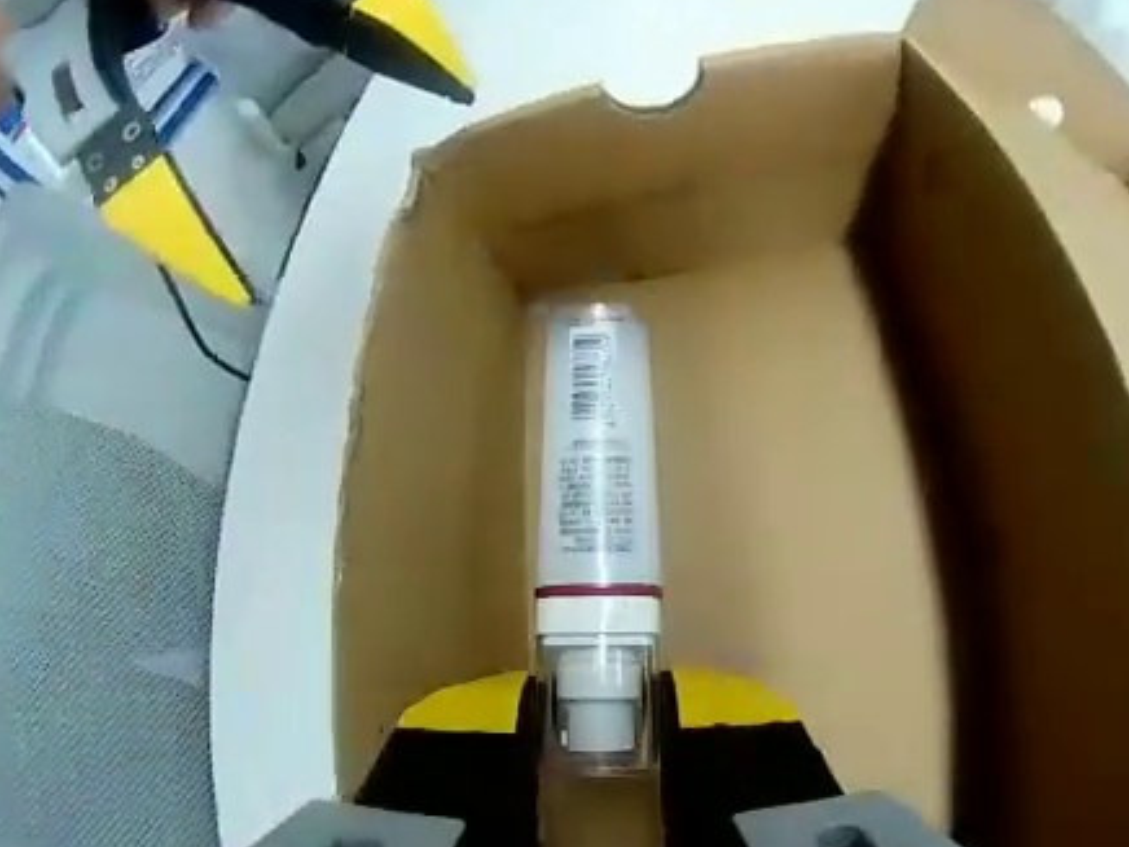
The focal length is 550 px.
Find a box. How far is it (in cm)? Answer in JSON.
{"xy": [995, 483], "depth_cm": 12.0}
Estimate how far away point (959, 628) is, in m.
0.128
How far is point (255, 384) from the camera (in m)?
0.291
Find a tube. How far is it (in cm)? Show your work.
Position in the image: (599, 591)
Opposite edges: (539, 538), (659, 538)
Size in pixels = 659 - 539 = 120 px
True size ≈ 2.8 cm
Distance from the camera = focal length · true size / size in pixels = 550 · 2.8 / 120 = 12.8 cm
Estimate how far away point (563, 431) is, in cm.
13.5
